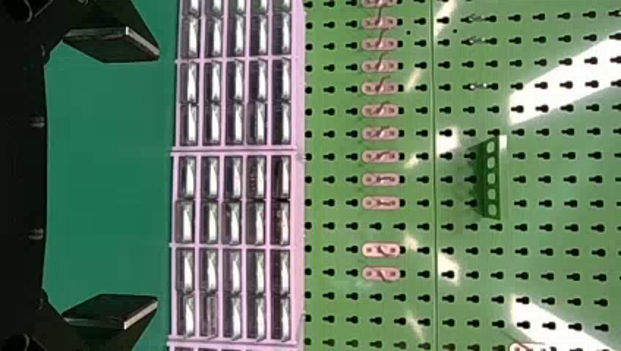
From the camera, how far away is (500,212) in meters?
0.592

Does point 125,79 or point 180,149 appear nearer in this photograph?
point 125,79

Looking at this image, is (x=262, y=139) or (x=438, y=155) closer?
(x=262, y=139)

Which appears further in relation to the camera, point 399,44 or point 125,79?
point 399,44

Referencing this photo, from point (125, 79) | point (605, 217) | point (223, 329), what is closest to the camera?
point (125, 79)

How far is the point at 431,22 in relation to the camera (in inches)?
27.10

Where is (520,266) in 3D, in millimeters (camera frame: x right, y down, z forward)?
(429, 183, 645)

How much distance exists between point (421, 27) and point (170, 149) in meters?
0.580

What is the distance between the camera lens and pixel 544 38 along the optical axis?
2.190 feet

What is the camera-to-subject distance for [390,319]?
0.663 meters

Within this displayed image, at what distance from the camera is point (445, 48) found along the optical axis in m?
0.683

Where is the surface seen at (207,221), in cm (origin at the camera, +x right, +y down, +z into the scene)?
(-18.2, 7.5, 54.9)

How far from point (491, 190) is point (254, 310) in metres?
0.505

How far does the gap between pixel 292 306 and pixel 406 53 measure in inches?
22.41

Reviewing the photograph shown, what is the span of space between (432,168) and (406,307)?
0.298 metres

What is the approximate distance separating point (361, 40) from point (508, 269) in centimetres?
58.2

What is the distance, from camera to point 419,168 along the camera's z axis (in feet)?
2.210

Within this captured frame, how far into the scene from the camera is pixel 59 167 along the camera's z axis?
33.7 centimetres

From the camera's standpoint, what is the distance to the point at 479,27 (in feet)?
2.227

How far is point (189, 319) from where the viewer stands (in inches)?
21.18

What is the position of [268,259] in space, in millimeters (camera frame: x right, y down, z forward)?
(-73, 137, 534)

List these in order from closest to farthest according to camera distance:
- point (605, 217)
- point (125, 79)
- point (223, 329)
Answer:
1. point (125, 79)
2. point (223, 329)
3. point (605, 217)

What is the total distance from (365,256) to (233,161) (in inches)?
13.43
